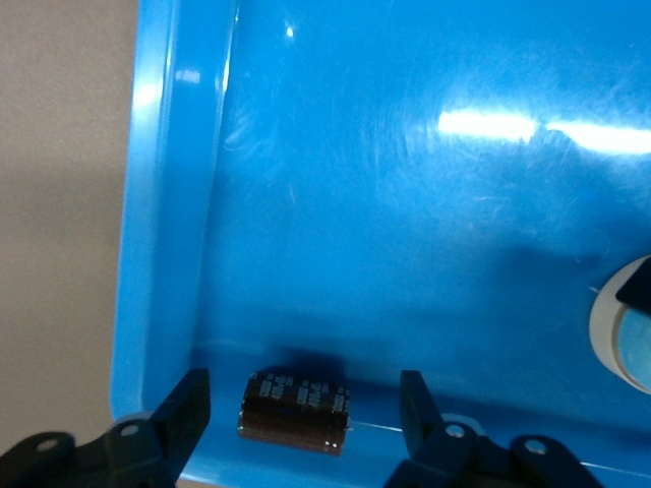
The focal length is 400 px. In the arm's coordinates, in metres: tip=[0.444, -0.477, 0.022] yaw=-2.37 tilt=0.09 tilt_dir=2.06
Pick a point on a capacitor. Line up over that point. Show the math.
Capacitor: pixel (295, 414)
Where the gripper would land: (305, 386)
Offset right in the picture ≈ -0.004 m
Offset up in the picture ≈ -0.009 m
Picture right, in the arm's axes = (cos(yaw), sin(yaw)) = (cos(-2.37), sin(-2.37)) = (-0.717, -0.697)
Picture up, in the arm's axes = (-sin(yaw), cos(yaw)) = (0.697, -0.717)
Move = offset right × picture right + offset up × picture up = -0.004 × (-0.717, -0.697) + (-0.009) × (0.697, -0.717) = (-0.003, 0.009) m
Goal = tip + move = (0.444, -0.477) + (-0.003, 0.009) = (0.441, -0.468) m
Distance to move = √((-0.003)² + 0.009²) = 0.009 m
Lined up already (within 0.02 m)? 0.009 < 0.02, so yes
